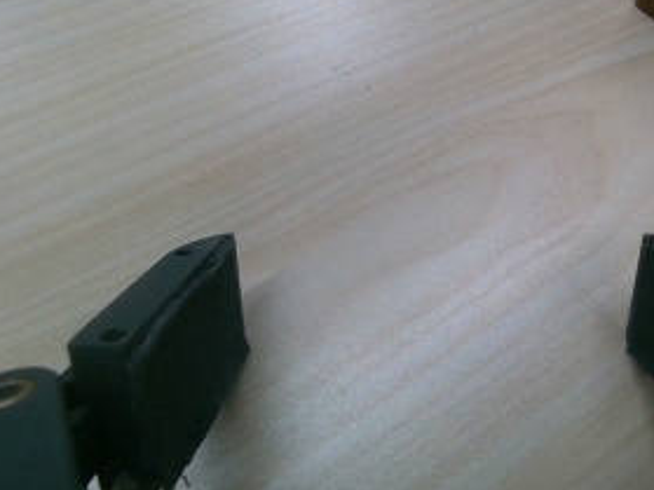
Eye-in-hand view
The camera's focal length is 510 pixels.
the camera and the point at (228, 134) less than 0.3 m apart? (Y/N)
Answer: Y.
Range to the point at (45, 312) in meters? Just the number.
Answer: 0.117
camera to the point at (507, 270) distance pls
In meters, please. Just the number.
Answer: 0.112
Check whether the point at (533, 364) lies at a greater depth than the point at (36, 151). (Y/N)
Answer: N.
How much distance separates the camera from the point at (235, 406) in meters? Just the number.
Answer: 0.105
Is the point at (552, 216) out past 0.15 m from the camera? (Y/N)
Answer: N.
